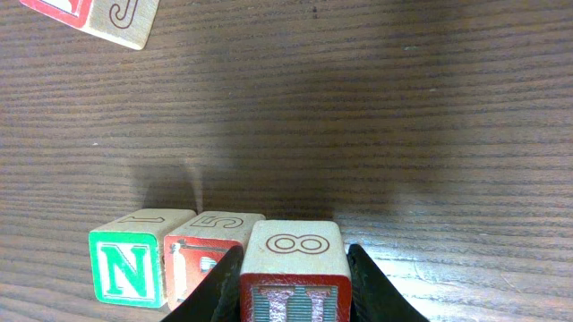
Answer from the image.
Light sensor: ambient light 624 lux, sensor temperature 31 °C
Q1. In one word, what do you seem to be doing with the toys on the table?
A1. Arranging

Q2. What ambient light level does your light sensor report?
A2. 624 lux

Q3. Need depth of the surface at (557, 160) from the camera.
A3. 102 mm

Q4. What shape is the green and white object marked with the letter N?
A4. It is shaped like a cube.

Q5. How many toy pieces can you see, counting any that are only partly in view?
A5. You can see four toy pieces.

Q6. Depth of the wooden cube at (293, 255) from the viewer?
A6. 81 mm

